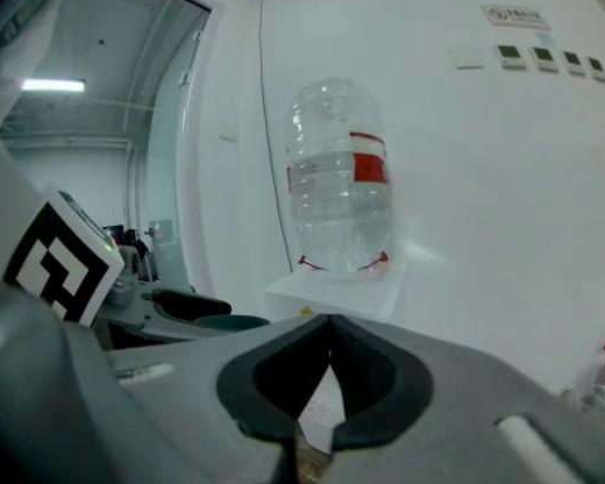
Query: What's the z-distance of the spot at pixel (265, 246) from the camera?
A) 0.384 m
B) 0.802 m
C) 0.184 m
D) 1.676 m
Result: B
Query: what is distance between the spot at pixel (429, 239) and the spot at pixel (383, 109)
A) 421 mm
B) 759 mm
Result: A
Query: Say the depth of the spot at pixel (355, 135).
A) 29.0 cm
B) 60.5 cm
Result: A
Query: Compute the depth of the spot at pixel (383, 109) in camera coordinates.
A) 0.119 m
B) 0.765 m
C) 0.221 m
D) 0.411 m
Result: D
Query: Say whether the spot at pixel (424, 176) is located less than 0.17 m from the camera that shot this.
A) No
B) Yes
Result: A
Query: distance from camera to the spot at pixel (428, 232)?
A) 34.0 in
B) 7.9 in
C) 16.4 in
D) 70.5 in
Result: C
